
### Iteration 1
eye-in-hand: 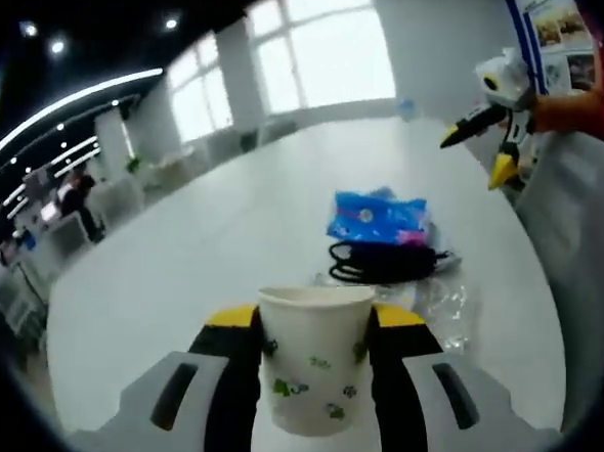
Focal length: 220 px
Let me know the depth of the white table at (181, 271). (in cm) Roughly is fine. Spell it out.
thirty-four centimetres

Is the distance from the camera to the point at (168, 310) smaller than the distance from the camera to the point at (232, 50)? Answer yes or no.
yes

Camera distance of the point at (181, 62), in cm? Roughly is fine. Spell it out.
two hundred seventy-one centimetres

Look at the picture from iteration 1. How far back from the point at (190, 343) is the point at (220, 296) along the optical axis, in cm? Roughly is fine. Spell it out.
six centimetres


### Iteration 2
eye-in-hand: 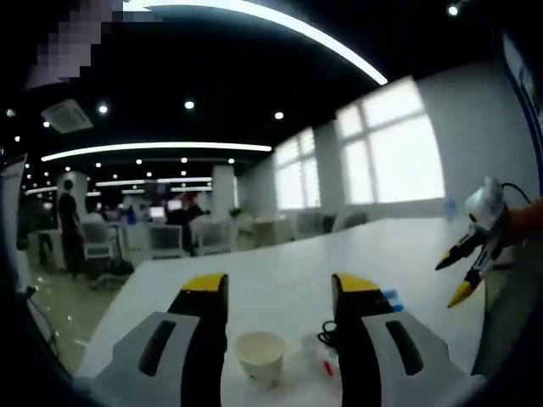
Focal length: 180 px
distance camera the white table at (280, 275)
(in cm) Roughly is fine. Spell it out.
sixty-five centimetres

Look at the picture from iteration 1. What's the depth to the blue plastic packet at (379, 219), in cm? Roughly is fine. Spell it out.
twenty-nine centimetres


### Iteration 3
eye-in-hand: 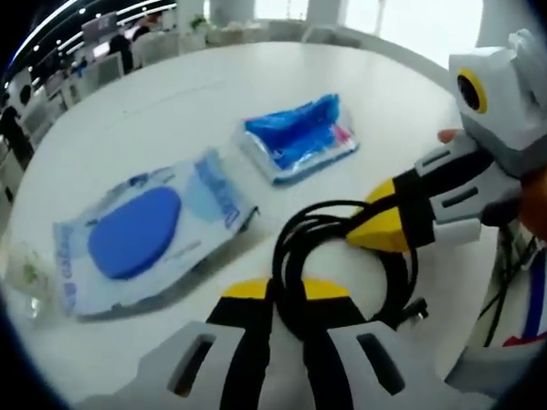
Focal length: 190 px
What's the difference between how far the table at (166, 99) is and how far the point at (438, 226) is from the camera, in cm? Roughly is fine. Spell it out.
twenty-two centimetres

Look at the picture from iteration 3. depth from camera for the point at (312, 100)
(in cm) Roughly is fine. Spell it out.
thirty centimetres

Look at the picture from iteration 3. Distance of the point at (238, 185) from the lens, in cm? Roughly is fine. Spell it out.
eighteen centimetres

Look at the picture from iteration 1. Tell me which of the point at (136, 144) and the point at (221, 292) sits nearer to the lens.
the point at (221, 292)

